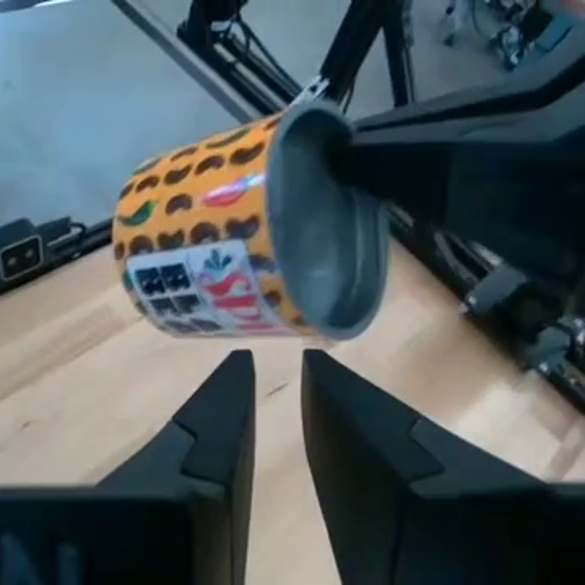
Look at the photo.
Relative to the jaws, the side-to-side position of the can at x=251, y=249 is 0.004 m left.
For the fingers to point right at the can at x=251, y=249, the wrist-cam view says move up.
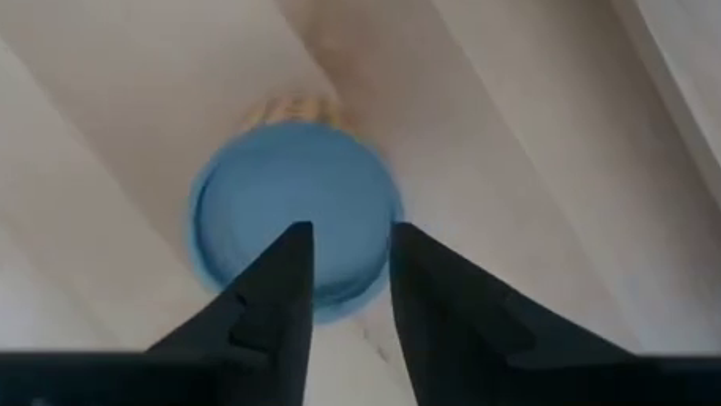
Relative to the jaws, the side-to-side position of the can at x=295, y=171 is 0.015 m left.
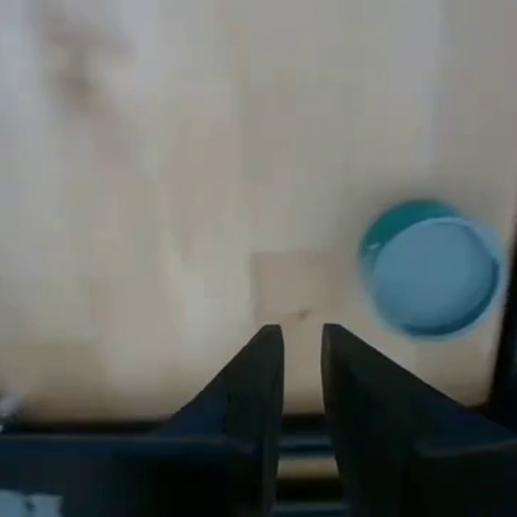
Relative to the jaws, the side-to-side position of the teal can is 0.074 m right.
